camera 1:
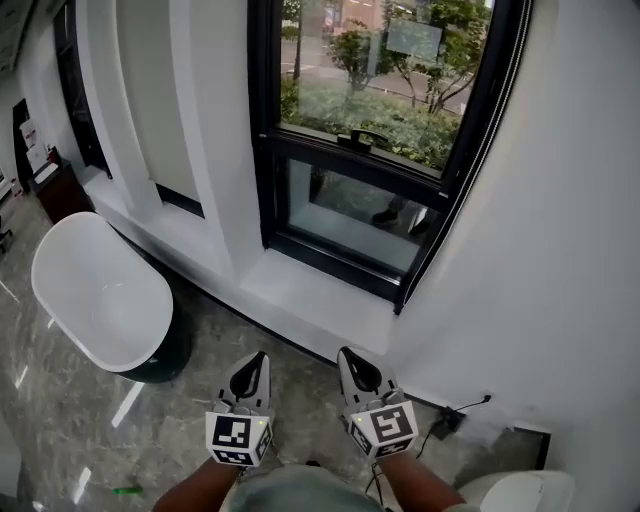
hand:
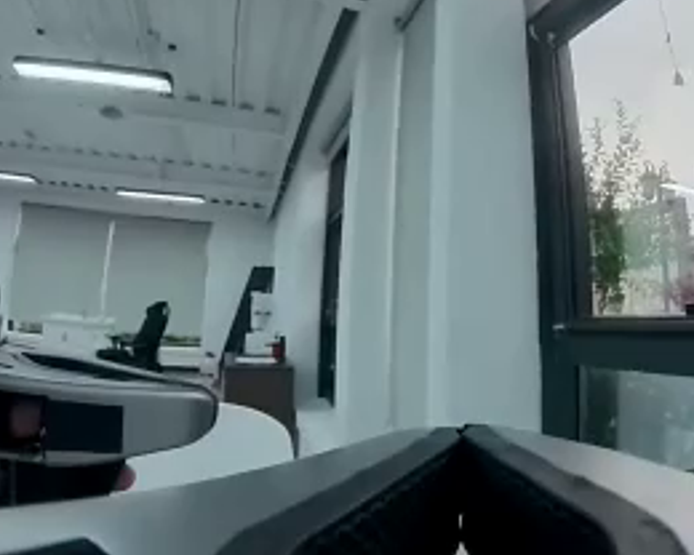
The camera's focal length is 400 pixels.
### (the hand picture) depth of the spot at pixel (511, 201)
~2.7 ft

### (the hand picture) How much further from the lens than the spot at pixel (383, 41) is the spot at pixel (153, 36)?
~2.5 ft

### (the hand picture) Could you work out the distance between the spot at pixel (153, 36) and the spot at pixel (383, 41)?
~5.9 ft

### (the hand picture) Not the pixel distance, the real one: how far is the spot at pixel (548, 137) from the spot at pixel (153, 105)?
~11.7 ft

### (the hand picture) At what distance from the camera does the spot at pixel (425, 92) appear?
~4.7 ft

